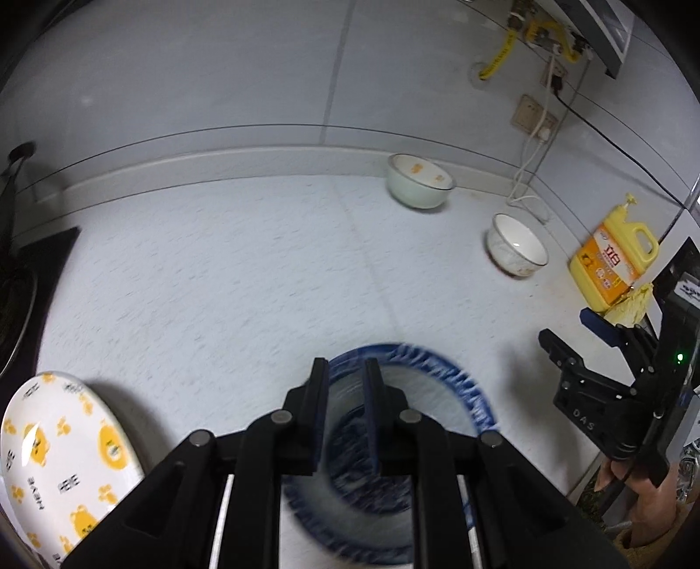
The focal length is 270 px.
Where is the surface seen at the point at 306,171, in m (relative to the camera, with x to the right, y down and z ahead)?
(-0.068, -0.209, 0.427)

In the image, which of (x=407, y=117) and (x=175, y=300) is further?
(x=407, y=117)

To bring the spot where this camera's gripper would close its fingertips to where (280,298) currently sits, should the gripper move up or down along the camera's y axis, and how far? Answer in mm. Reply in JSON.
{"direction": "up", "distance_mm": 29}

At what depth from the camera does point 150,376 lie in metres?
0.179

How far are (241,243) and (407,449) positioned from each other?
0.938ft

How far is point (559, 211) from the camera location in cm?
52.3

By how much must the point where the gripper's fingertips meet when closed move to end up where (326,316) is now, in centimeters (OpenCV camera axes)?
(-1.8, -1.2, 12.7)

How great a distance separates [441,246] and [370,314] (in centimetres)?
17.6

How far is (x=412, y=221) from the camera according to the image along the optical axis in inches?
15.45

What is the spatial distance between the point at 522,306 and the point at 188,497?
0.417 metres

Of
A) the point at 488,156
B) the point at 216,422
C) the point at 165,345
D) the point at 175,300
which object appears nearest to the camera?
the point at 216,422

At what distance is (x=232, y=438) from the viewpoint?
7.0 centimetres

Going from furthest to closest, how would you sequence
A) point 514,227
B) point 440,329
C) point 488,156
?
point 488,156 > point 514,227 > point 440,329

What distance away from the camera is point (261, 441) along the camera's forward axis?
64 mm

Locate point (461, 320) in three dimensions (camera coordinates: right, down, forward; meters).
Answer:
(0.134, 0.033, 0.289)

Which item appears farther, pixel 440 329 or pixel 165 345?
pixel 440 329

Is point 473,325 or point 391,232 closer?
point 473,325

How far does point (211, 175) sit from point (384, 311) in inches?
13.84

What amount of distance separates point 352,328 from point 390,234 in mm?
165

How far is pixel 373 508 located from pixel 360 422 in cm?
7.0

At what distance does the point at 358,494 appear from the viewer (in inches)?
5.95

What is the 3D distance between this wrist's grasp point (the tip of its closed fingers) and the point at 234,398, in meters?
0.118

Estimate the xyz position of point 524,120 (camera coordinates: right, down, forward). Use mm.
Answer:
(415, -400, 421)

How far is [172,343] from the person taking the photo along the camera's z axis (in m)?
0.203

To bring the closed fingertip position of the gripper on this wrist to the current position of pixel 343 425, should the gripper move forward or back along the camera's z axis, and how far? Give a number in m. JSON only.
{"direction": "forward", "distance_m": 0.041}

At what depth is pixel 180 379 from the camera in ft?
0.610

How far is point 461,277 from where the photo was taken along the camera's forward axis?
13.28 inches
